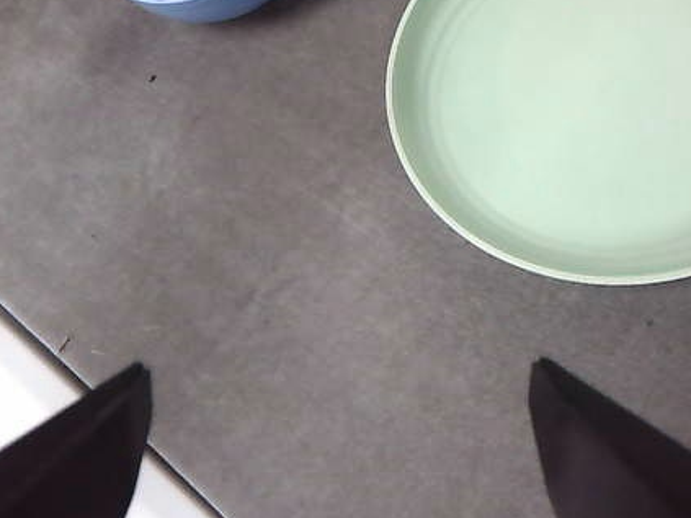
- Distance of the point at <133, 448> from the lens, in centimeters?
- The range from the camera to the point at <133, 448> is 11.4cm.
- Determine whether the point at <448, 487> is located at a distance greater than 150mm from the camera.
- Yes
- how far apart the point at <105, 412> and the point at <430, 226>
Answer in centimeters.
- A string stretched from the point at <105, 412> to the point at <430, 226> would measure 26.4cm.
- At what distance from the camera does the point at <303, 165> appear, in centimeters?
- From where the picture was taken, the point at <303, 165> is about 38.4cm away.
